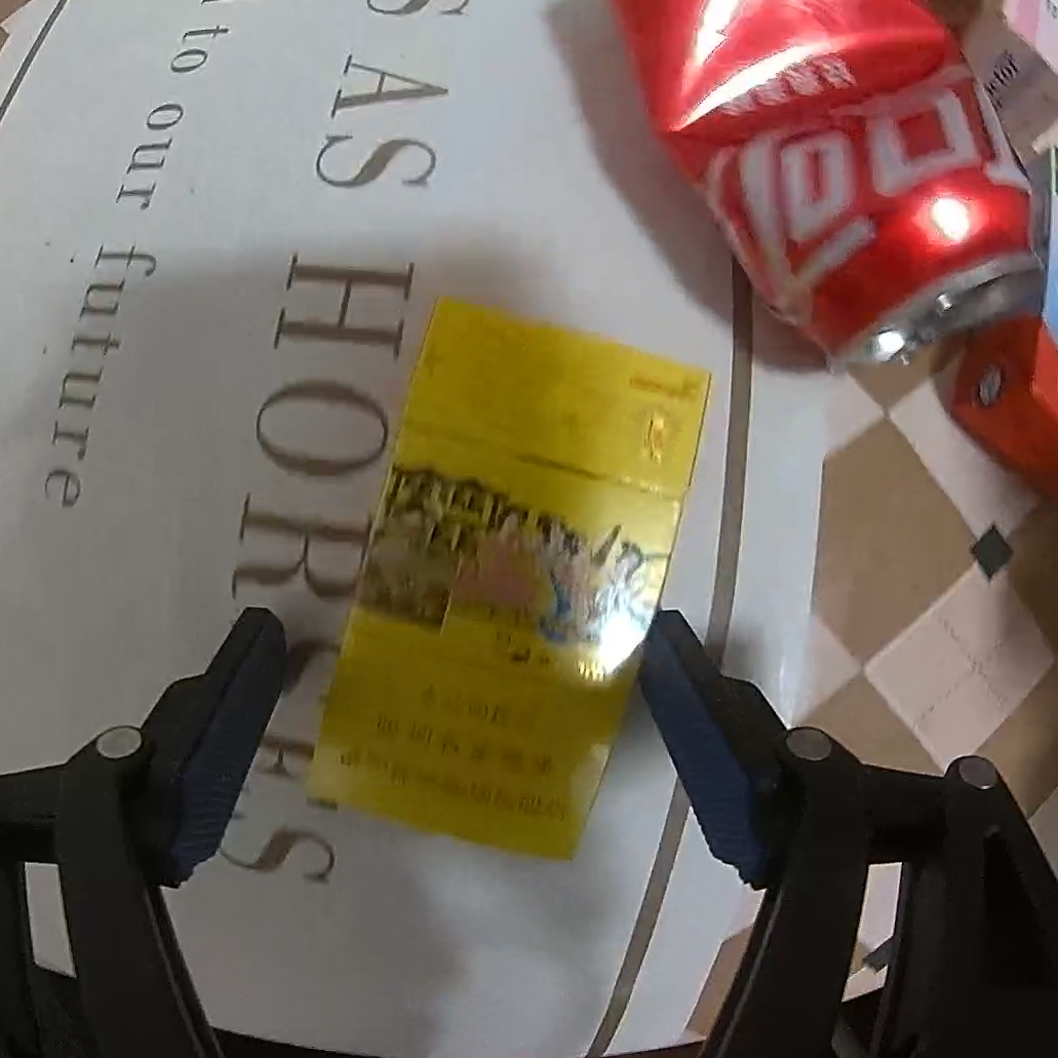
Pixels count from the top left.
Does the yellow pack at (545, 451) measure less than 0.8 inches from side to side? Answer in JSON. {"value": false}
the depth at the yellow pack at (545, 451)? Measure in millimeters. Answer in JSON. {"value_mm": 108}
